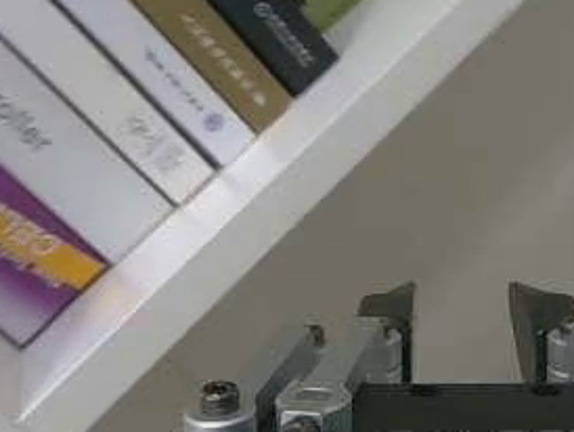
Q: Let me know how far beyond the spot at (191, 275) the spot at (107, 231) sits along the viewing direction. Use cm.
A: ~4.6 cm
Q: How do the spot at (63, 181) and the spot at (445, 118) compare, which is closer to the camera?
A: the spot at (63, 181)
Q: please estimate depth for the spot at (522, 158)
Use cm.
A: ~56.6 cm
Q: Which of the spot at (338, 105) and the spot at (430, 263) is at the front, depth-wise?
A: the spot at (338, 105)
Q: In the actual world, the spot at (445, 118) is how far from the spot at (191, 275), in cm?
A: ~31.2 cm
